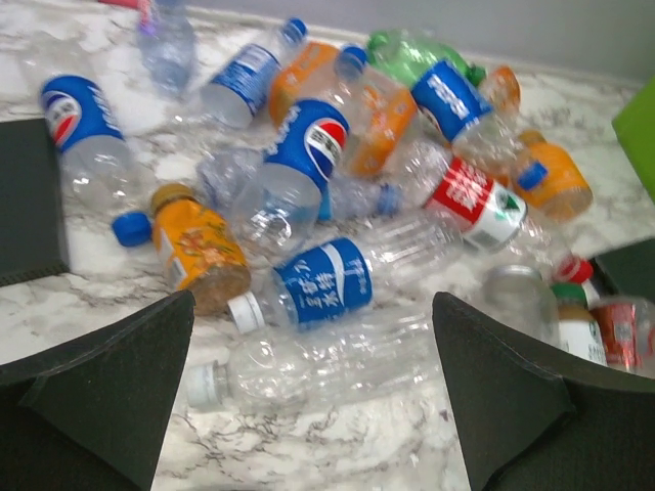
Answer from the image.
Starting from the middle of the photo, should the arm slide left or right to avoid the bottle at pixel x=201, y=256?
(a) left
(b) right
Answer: (b)
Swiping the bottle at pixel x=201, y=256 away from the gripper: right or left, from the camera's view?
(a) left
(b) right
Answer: (a)
